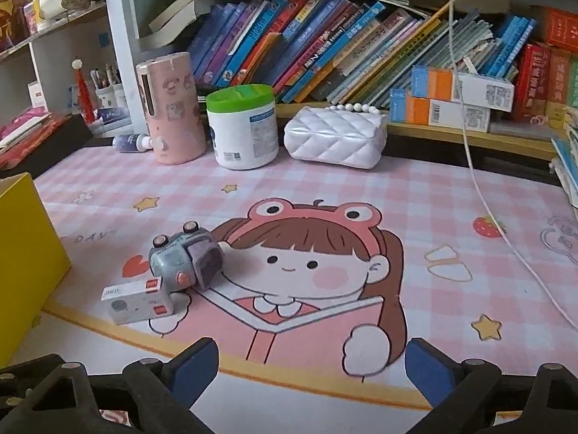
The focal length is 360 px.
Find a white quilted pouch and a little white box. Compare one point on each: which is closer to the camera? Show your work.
White quilted pouch: at (320, 135), depth ≈ 41.9 cm
Little white box: at (137, 302), depth ≈ 25.8 cm
Compare the depths: 25.8 < 41.9
Answer: little white box
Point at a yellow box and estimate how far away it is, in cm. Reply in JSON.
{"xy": [4, 258], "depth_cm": 23.4}
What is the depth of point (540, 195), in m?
0.390
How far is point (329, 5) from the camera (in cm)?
44.1
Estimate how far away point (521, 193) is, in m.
0.394
